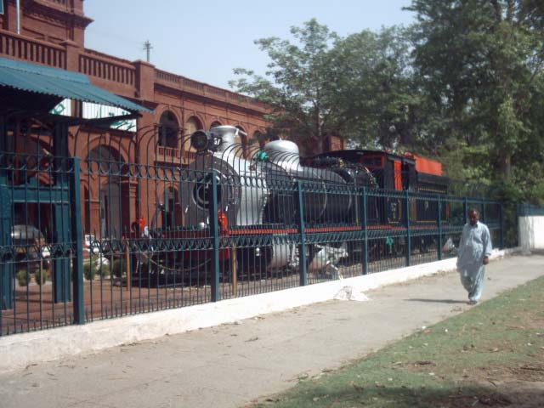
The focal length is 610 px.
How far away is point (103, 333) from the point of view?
6992 mm

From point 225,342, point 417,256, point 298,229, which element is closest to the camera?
point 225,342

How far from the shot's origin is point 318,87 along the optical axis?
28156 mm

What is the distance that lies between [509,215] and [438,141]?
17.0 metres

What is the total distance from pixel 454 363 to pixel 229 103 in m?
27.2

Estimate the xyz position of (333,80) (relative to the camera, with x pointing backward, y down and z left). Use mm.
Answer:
(-27797, -5631, -2806)

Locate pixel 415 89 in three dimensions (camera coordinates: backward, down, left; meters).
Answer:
(-31.30, -5.86, -7.34)

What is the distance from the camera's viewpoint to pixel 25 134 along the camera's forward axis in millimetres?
8562

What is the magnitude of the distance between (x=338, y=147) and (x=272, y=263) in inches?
1123

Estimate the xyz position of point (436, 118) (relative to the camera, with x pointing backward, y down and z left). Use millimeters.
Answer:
(-36656, -5129, -9875)

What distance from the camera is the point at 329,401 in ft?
16.5

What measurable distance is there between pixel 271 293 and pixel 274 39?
20.3 metres

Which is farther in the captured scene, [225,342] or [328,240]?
[328,240]

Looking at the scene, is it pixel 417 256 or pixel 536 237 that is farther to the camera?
pixel 536 237

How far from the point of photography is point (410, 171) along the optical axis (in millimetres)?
18984

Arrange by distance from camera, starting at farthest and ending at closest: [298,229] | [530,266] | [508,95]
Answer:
[508,95], [530,266], [298,229]

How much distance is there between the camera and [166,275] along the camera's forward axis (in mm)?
8484

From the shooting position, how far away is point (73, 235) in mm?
6824

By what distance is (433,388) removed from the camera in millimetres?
5352

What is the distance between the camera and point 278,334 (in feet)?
26.8

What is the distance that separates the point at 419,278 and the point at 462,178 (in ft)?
50.9

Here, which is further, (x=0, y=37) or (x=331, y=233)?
(x=0, y=37)

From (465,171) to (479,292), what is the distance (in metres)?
19.6
